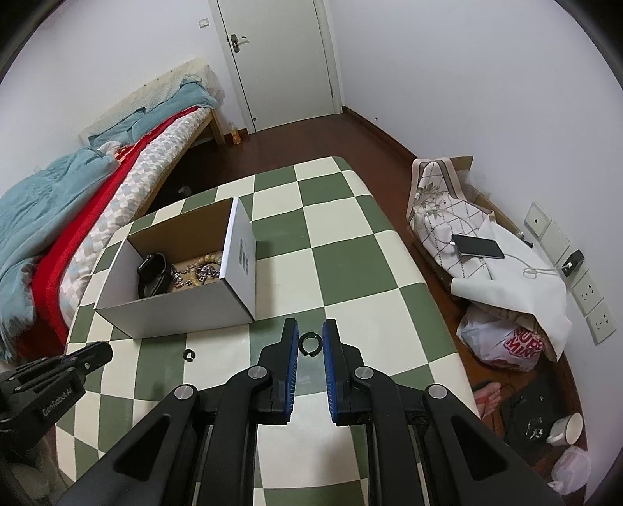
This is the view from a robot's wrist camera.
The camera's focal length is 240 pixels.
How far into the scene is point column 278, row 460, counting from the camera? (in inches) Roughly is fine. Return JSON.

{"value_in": 5}

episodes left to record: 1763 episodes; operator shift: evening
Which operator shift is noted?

The operator shift is evening.

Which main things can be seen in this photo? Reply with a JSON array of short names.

["open white box", "beads", "black watch-like item", "black ring", "table with checkered cover", "bed", "door", "phone", "bags", "wall sockets", "white mug", "gripper"]

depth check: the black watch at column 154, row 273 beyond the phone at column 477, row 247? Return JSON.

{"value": false}

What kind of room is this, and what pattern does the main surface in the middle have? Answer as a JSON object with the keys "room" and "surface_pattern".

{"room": "bedroom", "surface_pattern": "green and white checks"}

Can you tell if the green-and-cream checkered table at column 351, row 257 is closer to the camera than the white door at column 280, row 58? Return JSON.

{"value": true}

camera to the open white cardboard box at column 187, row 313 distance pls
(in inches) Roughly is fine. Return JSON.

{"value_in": 8}

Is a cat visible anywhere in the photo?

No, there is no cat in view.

